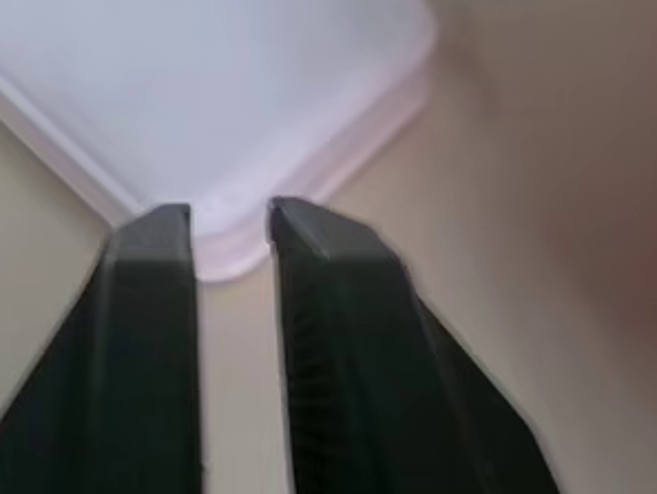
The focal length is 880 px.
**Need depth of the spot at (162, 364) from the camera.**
~65 mm

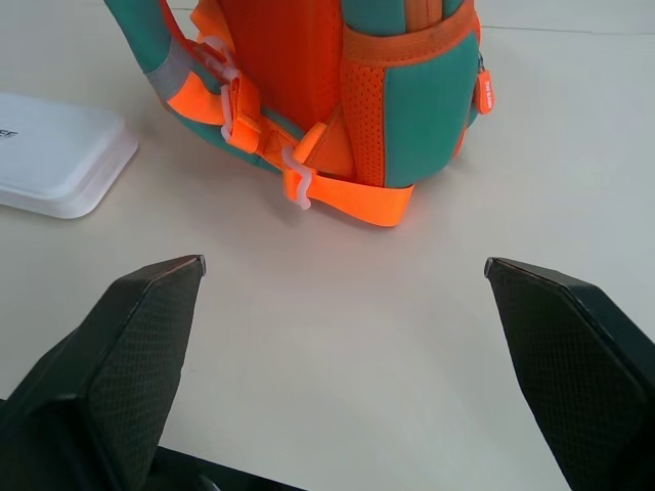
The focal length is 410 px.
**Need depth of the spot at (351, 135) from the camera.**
~186 mm

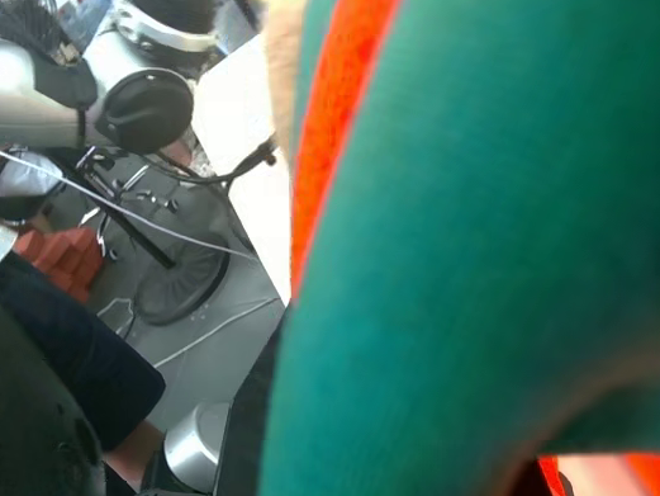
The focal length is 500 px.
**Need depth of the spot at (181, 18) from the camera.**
~315 mm

